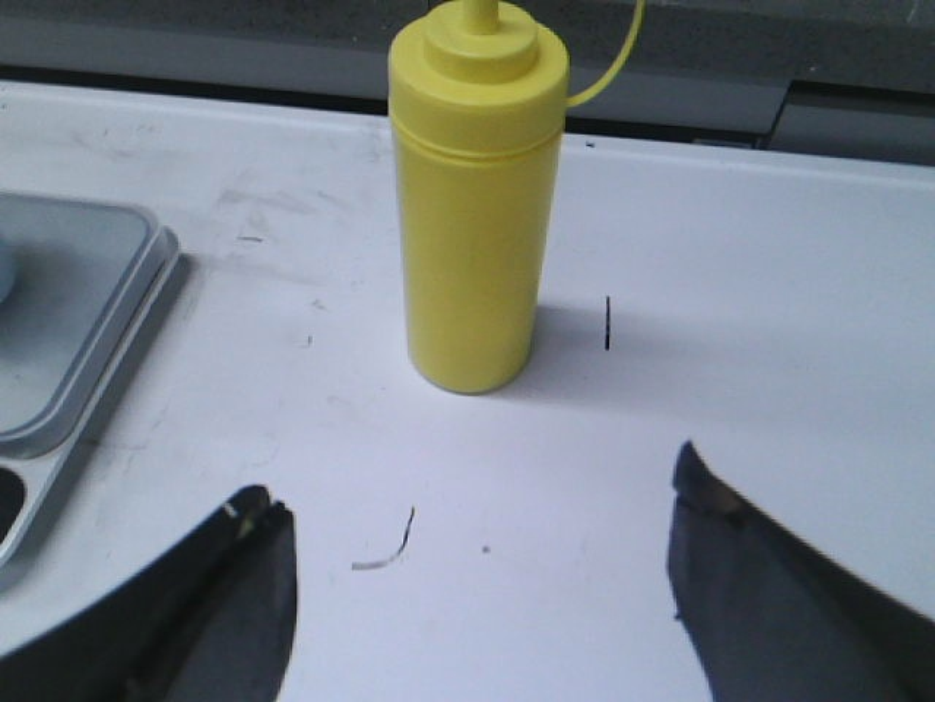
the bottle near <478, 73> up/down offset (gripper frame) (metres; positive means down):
-0.07
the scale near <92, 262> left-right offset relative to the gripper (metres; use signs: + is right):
-0.18
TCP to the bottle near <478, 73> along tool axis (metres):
0.14
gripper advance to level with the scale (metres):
0.24
